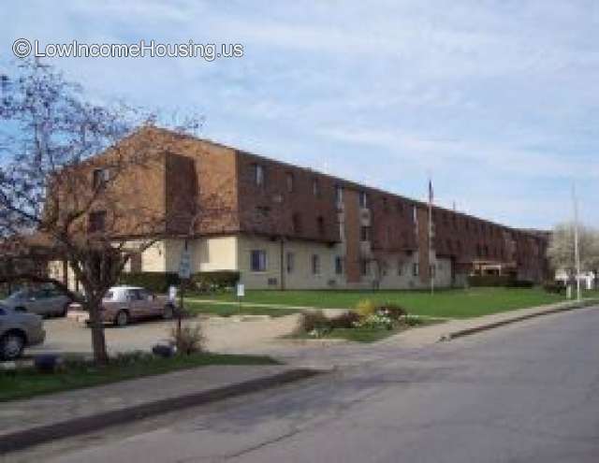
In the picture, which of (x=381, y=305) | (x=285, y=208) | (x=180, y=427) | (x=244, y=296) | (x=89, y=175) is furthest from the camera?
(x=285, y=208)

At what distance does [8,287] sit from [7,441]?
8807 mm

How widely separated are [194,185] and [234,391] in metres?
13.5

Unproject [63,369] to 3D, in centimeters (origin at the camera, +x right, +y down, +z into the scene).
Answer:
(-411, 241, 1755)

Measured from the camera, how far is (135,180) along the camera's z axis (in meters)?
18.8

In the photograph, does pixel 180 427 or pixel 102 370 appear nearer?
pixel 180 427

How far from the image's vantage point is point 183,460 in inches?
382

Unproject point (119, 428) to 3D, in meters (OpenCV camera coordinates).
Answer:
(-2.18, 2.39, 12.20)

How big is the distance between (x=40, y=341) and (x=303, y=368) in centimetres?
870

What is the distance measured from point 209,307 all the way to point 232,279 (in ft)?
44.1

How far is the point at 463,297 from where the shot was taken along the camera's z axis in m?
59.4

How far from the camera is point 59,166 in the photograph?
17.5 m

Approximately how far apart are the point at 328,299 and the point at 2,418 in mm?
37579

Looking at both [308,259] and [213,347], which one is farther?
[308,259]

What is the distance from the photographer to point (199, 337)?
2245 cm

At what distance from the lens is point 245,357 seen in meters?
21.2

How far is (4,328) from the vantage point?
24.0 meters

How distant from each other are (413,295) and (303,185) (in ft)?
39.8

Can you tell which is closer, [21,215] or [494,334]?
[21,215]

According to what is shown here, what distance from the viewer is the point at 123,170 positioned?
1800cm

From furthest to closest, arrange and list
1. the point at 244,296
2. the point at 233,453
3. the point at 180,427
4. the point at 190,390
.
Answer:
the point at 244,296, the point at 190,390, the point at 180,427, the point at 233,453

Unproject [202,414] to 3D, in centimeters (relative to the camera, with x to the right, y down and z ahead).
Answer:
(-129, 244, 1340)

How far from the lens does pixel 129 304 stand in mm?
38594
